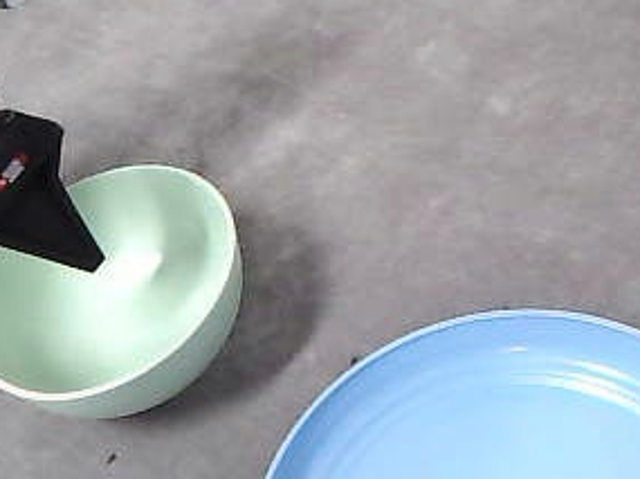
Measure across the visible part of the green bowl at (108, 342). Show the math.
Actual size ≈ 13.0 cm
Opposite edges: (5, 389), (226, 205)
Size in the image = √((226 - 5)² + (389 - 205)²) = 288 px
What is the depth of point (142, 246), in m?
0.521
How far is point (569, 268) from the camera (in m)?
0.453
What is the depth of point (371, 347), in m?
0.460
